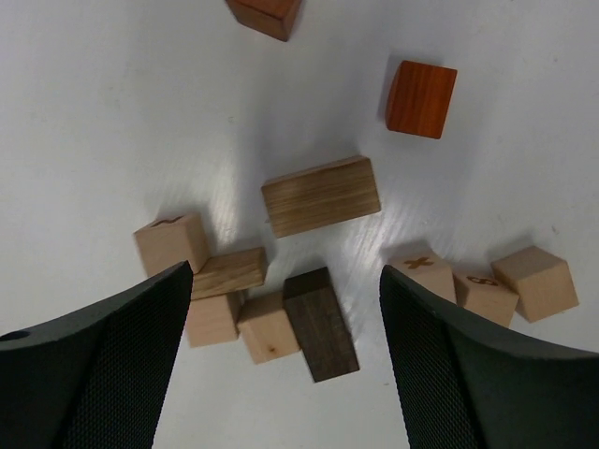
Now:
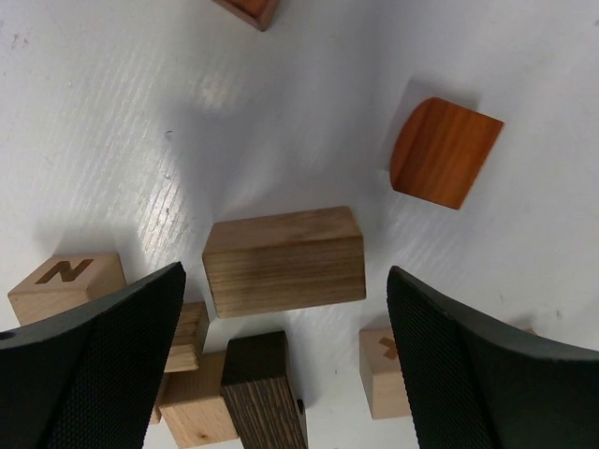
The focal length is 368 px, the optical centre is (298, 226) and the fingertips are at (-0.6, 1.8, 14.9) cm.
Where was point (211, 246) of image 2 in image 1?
[266, 183]
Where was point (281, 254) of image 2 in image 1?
[315, 180]
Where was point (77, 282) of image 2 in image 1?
[177, 222]
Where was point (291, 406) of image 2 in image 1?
[338, 313]
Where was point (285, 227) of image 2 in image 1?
[316, 168]
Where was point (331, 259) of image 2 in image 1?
[351, 179]
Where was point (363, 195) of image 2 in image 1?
[369, 141]
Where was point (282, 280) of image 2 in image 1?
[319, 200]
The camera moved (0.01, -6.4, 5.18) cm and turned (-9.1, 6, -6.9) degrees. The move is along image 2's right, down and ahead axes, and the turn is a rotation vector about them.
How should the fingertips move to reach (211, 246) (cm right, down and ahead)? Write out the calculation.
Match in image 1: (266, 183)
Lens distortion: small
Without the rotation = (266, 183) rotated by (9.1, -6, 6.9) degrees = (234, 115)
Disparity in y = 115 - 246 = -131 px
Pixels from centre = 115 - 226 = -111 px
Depth = (focal length × move down - pixels from centre × move ahead) / disparity = (368 × (-6.4) - (-111) × 5.18) / (-131) = (-2355.2 - (-574.98)) / (-131) = -1780.22 / (-131) = 13.6 cm
Right of the camera = (x - centre x) × depth / focal length = (211 - 298) × 13.6 / 368 = -3.2 cm
Down from the camera = (y - centre y) × depth / focal length = (246 - 226) × 13.6 / 368 = 0.7 cm
From the fingertips = (right, down, depth) - fingertips = (-3.2, 0.7, 13.6) - (-0.6, 1.8, 14.9) = (-2.6, -1.1, -1.3) cm
Would the fingertips close on that exact spot? maybe
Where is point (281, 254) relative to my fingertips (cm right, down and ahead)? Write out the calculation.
Match in image 1: (315, 180)
Lens distortion: small
Without the rotation = (315, 180) rotated by (9.1, -6, 6.9) degrees = (286, 119)
Disparity in y = 119 - 254 = -135 px
Pixels from centre = 119 - 226 = -107 px
Depth = (focal length × move down - pixels from centre × move ahead) / disparity = (368 × (-6.4) - (-107) × 5.18) / (-135) = (-2355.2 - (-554.26)) / (-135) = -1800.94 / (-135) = 13.3 cm
Right of the camera = (x - centre x) × depth / focal length = (281 - 298) × 13.3 / 368 = -0.6 cm
Down from the camera = (y - centre y) × depth / focal length = (254 - 226) × 13.3 / 368 = 1.0 cm
From the fingertips = (right, down, depth) - fingertips = (-0.6, 1.0, 13.3) - (-0.6, 1.8, 14.9) = (0.0, -0.8, -1.6) cm
Would the fingertips close on that exact spot? maybe
